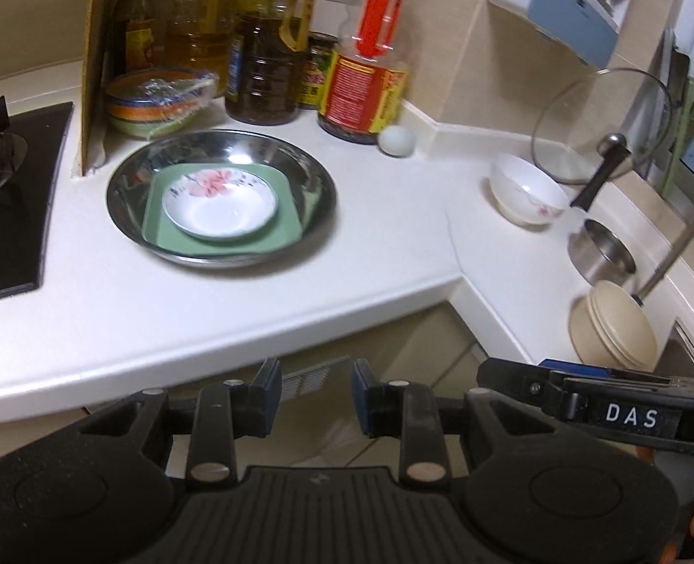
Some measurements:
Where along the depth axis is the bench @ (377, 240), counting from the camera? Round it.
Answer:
roughly 14 inches
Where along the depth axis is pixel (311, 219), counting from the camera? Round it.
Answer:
roughly 13 inches
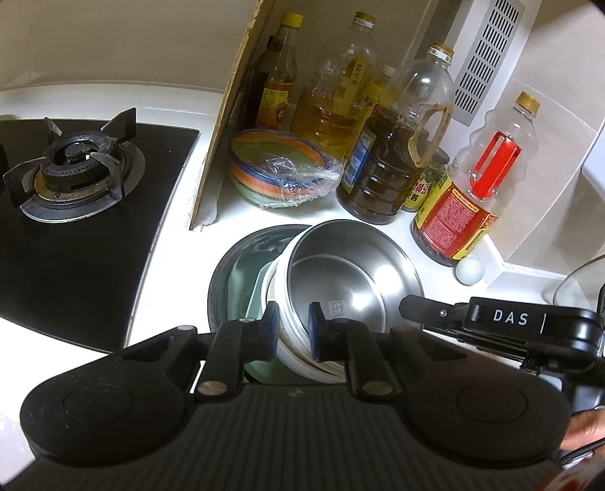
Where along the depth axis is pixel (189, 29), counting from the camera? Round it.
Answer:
roughly 16 inches
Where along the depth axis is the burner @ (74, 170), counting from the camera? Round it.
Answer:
roughly 10 inches
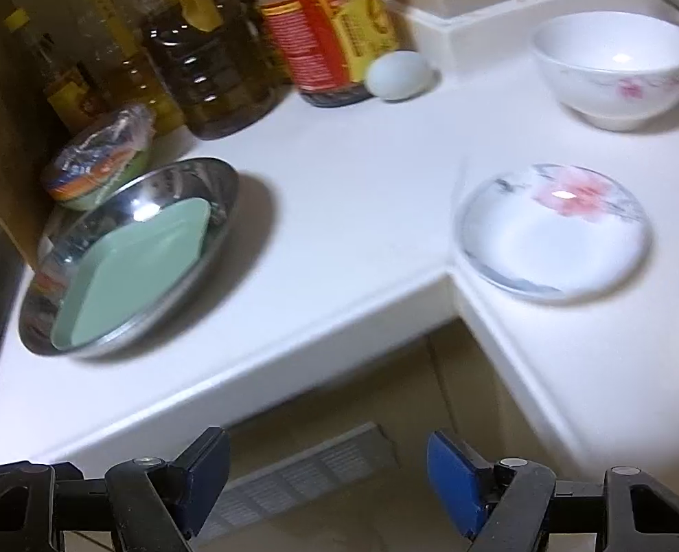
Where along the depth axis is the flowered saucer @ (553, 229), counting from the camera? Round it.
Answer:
roughly 11 inches
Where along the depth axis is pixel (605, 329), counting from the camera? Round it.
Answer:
roughly 9 inches
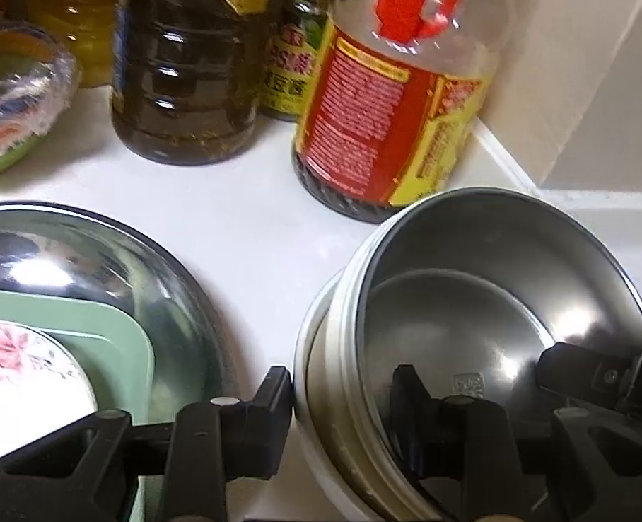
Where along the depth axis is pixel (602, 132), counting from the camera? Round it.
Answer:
roughly 12 inches
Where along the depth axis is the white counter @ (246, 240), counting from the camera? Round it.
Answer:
roughly 13 inches
